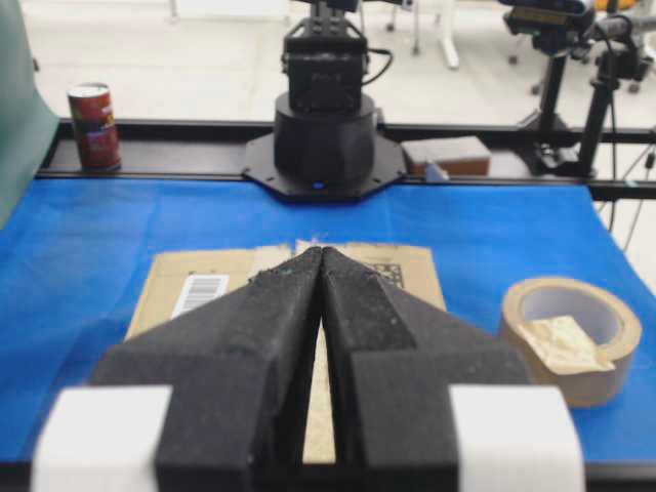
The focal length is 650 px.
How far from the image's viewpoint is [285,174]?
76.8cm

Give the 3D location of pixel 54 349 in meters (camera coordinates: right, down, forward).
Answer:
(-0.208, 0.086, 0.519)

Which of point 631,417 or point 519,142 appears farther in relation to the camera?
point 519,142

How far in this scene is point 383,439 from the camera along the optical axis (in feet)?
0.207

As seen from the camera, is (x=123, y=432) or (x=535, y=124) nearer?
(x=123, y=432)

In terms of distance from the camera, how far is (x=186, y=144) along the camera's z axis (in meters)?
0.871

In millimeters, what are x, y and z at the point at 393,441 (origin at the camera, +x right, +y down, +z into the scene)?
(7, 19, 63)

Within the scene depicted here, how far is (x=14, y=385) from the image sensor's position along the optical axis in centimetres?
48.2

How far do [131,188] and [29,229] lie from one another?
4.88 inches

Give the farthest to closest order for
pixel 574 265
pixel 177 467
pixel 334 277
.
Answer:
pixel 574 265
pixel 334 277
pixel 177 467

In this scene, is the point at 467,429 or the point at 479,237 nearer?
the point at 467,429

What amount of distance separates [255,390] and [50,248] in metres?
0.632

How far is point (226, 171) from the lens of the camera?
80.1 cm

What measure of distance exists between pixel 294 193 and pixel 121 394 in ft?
2.193

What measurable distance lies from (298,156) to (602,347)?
39.8 centimetres

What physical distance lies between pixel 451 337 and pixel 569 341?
0.443 m

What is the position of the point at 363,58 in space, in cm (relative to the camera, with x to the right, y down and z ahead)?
(5.2, -20.2, 72.2)

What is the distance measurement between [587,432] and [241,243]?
35.9 centimetres

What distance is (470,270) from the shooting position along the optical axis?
2.104 feet

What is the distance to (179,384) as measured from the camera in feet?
0.223

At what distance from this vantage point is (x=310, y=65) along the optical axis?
0.720 meters

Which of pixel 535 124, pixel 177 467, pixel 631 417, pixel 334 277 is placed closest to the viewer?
pixel 177 467

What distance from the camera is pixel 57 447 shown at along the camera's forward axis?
62 mm
